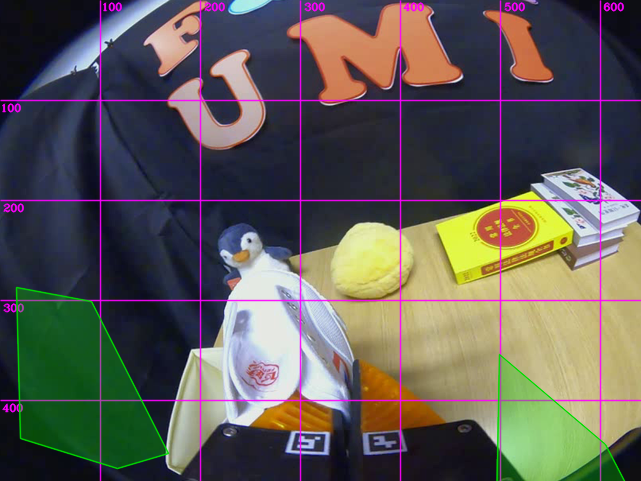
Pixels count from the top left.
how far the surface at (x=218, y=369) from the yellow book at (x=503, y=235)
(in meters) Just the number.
0.588
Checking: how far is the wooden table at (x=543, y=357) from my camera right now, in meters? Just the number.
0.237
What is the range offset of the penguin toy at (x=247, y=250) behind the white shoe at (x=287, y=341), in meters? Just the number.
0.408
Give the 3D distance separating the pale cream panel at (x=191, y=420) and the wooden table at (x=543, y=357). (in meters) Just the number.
0.536
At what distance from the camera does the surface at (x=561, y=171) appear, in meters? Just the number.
0.436
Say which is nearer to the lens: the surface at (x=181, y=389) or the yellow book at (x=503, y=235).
surface at (x=181, y=389)
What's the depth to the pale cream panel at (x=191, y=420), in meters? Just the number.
0.256
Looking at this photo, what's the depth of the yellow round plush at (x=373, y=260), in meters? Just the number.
0.448
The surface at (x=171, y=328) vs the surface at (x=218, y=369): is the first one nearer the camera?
no
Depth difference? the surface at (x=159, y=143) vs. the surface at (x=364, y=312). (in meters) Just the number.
0.242
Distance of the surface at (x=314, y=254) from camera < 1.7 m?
yes
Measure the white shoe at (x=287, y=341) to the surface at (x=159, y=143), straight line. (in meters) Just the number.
0.920
